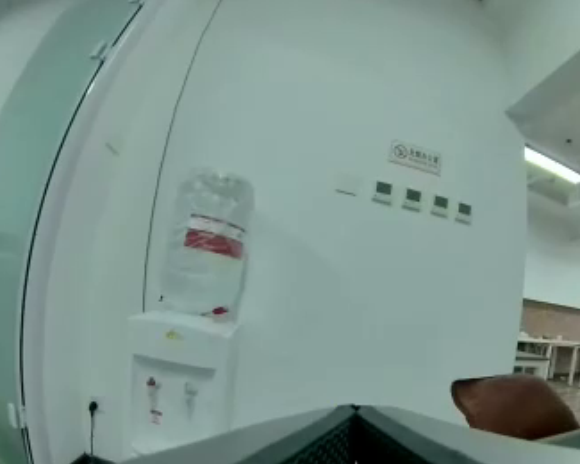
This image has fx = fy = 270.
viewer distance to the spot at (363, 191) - 106.9 cm
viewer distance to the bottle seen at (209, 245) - 79.3 cm
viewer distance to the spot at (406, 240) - 102.3 cm
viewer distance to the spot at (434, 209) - 104.7 cm
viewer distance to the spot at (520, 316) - 92.9 cm
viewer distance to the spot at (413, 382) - 90.1 cm
